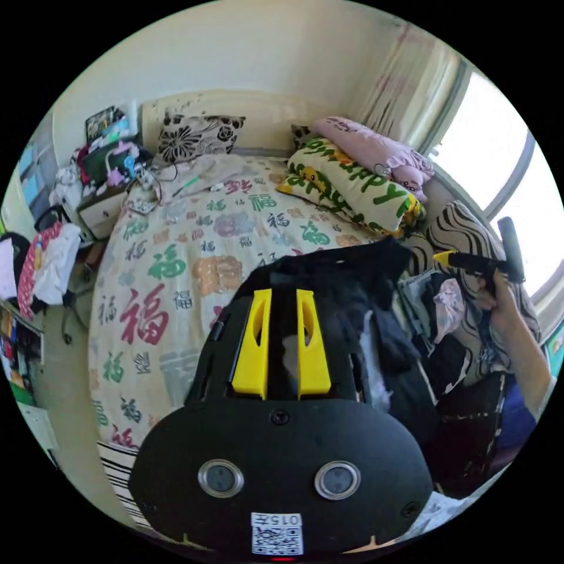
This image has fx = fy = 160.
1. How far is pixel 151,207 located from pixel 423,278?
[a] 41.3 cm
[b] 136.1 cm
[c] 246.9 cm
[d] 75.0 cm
[b] 136.1 cm
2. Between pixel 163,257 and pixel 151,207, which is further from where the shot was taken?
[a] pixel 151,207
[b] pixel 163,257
[a] pixel 151,207
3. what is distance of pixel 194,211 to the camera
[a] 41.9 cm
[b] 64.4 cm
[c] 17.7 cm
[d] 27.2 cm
[b] 64.4 cm
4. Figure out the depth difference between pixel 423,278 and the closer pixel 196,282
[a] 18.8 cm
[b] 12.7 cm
[b] 12.7 cm
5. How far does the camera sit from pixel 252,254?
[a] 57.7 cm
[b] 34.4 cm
[a] 57.7 cm
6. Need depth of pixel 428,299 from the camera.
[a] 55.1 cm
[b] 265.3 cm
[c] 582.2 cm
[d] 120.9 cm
[a] 55.1 cm
